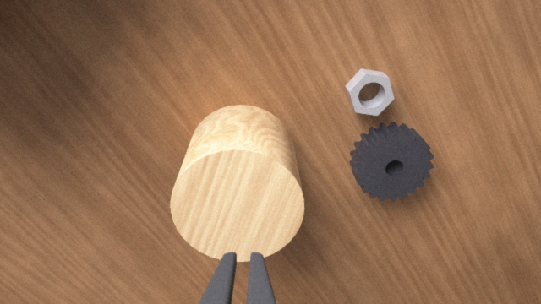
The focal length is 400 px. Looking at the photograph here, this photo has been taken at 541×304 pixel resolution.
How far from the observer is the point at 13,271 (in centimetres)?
24.4

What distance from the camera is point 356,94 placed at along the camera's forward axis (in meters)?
0.190

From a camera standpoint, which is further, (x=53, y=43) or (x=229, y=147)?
(x=53, y=43)

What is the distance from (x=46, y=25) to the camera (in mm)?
182

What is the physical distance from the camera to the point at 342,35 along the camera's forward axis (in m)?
0.188

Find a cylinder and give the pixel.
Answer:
[238, 185]

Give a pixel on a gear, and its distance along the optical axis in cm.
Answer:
[386, 150], 20.0 cm

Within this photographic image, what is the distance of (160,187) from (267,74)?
87 mm

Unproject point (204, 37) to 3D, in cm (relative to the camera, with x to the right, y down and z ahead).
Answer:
(-3.0, -5.3, 18.6)

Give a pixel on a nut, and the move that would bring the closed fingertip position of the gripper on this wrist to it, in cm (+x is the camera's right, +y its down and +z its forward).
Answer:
(378, 100), offset (6.1, -5.7, 7.6)

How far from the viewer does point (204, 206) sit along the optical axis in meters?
0.166

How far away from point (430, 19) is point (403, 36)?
1.4 cm

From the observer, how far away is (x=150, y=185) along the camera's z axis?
22.0cm

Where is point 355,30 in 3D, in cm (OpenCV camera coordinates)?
(4.0, -5.7, 18.7)

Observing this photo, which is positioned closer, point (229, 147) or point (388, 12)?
point (229, 147)

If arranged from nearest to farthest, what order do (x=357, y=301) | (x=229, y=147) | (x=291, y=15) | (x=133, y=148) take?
1. (x=229, y=147)
2. (x=291, y=15)
3. (x=133, y=148)
4. (x=357, y=301)

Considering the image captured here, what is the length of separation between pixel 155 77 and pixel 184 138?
0.034m

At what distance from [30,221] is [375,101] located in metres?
0.201

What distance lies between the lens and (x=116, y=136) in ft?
0.679

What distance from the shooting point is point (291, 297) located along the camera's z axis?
0.260 m
